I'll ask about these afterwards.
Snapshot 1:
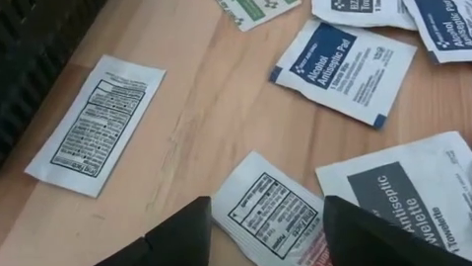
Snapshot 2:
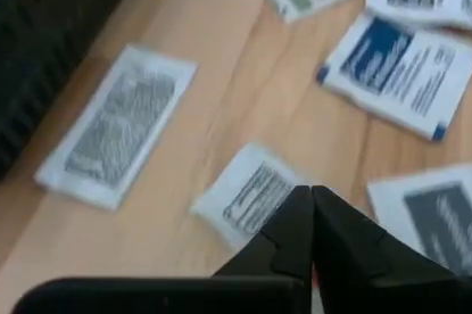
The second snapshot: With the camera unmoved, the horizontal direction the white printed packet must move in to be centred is left.
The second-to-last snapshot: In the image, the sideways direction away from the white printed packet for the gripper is left.
